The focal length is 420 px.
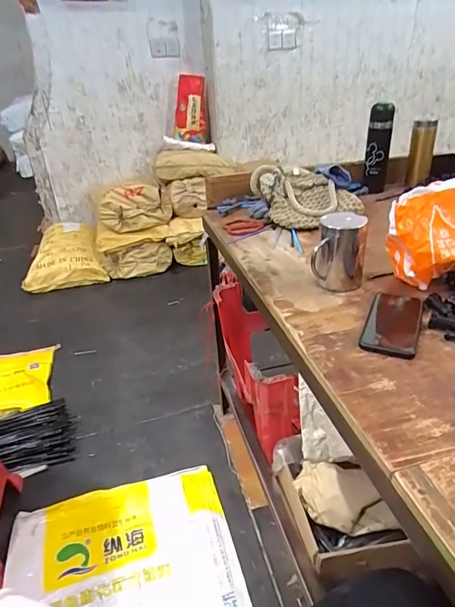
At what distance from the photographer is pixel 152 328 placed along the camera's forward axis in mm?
2110

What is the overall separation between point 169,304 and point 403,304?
1.513m

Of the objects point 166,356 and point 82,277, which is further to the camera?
point 82,277

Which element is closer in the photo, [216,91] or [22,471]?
[22,471]

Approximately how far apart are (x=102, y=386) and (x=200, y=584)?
2.751 feet

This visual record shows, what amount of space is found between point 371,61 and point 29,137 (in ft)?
6.465

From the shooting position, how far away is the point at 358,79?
2.368 m

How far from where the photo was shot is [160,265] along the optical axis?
7.863ft

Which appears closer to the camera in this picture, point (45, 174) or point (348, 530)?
point (348, 530)

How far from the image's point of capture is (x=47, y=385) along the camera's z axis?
1625 millimetres

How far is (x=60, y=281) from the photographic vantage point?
7.486 ft

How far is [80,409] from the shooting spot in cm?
150.0

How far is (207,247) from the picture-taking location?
122.0 cm

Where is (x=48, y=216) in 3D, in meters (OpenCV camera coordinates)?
(-1.144, -0.553, 2.669)

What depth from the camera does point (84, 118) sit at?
7.949 feet

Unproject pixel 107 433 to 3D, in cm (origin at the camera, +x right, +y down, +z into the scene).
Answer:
(-40.5, 44.0, 142.0)

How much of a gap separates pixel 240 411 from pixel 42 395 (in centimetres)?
79.9

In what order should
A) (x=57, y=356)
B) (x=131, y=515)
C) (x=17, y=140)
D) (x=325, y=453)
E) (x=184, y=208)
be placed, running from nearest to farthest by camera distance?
(x=325, y=453)
(x=131, y=515)
(x=57, y=356)
(x=184, y=208)
(x=17, y=140)

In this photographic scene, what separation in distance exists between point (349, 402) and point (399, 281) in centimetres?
32.2

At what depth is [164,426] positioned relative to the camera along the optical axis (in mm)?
1440

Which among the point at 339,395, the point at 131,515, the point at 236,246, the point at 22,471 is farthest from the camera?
the point at 22,471

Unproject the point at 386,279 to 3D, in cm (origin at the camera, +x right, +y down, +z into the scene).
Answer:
(28.5, -4.3, 75.1)

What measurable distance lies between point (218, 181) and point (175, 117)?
5.299 feet
